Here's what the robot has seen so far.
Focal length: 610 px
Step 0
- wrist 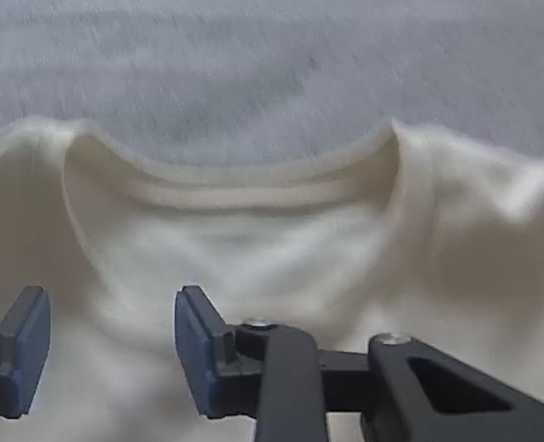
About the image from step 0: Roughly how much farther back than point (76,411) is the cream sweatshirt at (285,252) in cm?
about 4.1 cm
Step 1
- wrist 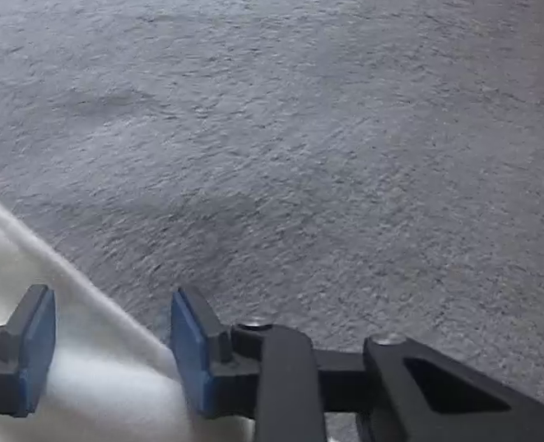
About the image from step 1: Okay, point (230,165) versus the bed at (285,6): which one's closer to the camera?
point (230,165)
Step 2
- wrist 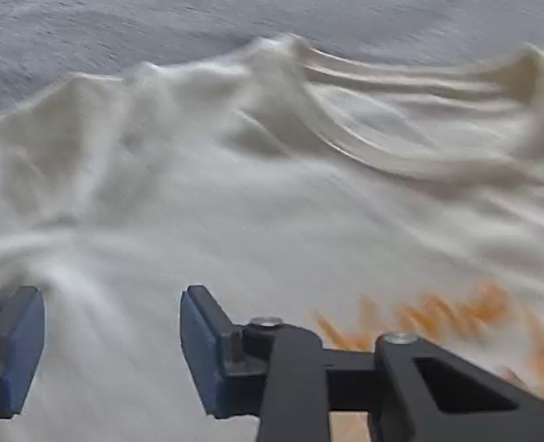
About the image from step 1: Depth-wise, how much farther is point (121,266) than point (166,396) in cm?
about 3.6 cm
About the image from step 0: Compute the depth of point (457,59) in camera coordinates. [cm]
about 30.7 cm
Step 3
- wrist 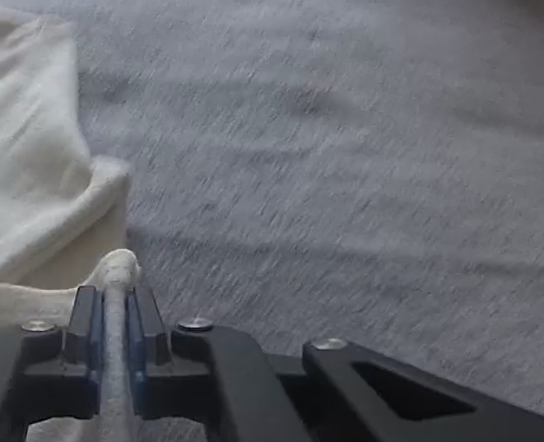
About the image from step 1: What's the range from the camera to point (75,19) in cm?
about 26.4 cm
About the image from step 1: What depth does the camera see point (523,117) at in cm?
about 21.9 cm
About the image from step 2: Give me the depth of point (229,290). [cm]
about 24.2 cm
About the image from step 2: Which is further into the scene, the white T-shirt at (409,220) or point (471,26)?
point (471,26)
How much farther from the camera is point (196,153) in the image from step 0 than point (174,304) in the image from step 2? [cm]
3.6 cm
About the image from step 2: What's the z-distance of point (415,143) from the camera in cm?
about 29.3 cm
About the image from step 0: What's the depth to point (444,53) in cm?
about 31.1 cm
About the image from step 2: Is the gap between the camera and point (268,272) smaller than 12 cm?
no
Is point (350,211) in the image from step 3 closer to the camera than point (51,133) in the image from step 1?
no
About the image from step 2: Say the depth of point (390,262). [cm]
about 25.4 cm
